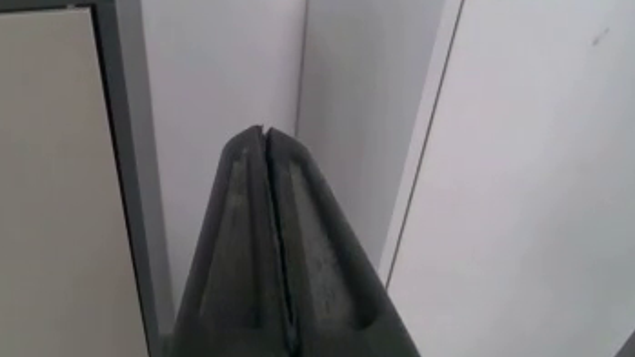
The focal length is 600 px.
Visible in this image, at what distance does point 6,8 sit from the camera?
26.3cm

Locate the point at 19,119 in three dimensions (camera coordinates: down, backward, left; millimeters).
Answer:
(-32, -303, 163)

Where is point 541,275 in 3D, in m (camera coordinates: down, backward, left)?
(0.075, -0.494, -0.169)

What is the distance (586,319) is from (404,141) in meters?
0.291

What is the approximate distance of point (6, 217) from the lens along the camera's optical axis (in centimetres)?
34.7

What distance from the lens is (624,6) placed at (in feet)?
1.114

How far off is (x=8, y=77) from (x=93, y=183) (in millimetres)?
84

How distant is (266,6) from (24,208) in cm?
29.7

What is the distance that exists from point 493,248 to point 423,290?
0.202 feet

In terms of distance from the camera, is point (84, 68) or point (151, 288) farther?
point (151, 288)

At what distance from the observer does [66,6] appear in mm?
270

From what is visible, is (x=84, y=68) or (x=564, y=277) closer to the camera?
(x=84, y=68)

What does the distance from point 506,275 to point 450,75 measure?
0.678ft

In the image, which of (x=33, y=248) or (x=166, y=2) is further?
(x=166, y=2)

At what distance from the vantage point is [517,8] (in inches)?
12.70

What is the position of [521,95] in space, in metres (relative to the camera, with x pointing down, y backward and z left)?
(-0.047, -0.363, -0.114)

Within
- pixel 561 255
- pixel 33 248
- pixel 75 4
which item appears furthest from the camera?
pixel 561 255

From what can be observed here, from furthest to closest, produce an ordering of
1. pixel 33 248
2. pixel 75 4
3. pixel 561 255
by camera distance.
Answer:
pixel 561 255
pixel 33 248
pixel 75 4

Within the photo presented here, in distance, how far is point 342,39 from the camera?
0.466 m

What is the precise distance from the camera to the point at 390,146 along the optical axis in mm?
397

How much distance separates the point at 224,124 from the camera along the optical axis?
635 mm

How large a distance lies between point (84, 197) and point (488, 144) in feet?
0.820

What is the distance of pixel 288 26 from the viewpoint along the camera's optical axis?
1.855ft
